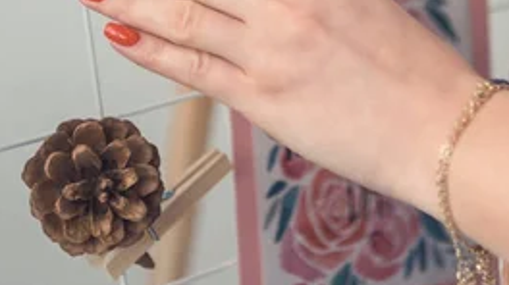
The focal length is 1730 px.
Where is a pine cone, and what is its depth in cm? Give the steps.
Position in the image: (95, 185)
Endpoints: (53, 239), (137, 128)
Apparent span = sqrt((137 - 53)^2 + (239 - 128)^2) = 139 px
True span ≈ 5.7 cm
Distance from the camera = focal length * true span / apparent span = 1730 * 5.7 / 139 = 70.9 cm
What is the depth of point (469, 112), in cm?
64.1
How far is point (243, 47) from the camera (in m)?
0.657
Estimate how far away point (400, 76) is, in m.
0.651
